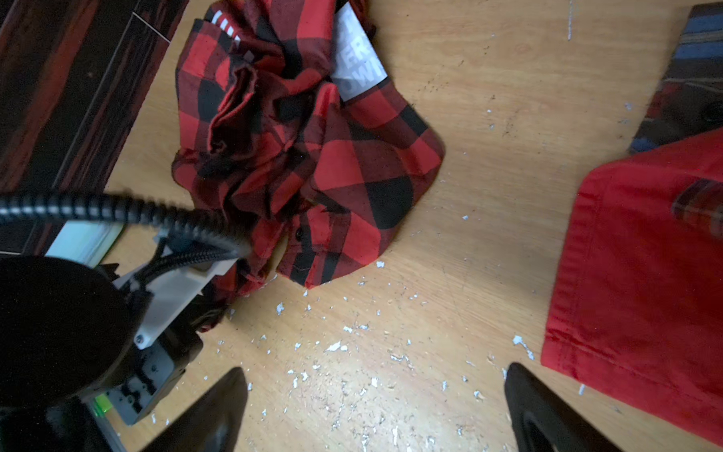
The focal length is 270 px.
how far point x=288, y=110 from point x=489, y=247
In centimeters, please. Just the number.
20.2
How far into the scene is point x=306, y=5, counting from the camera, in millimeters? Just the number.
250
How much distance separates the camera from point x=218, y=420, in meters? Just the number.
0.079
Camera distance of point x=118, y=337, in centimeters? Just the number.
12.0
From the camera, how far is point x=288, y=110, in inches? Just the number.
9.5
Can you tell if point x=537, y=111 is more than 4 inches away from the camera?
Yes
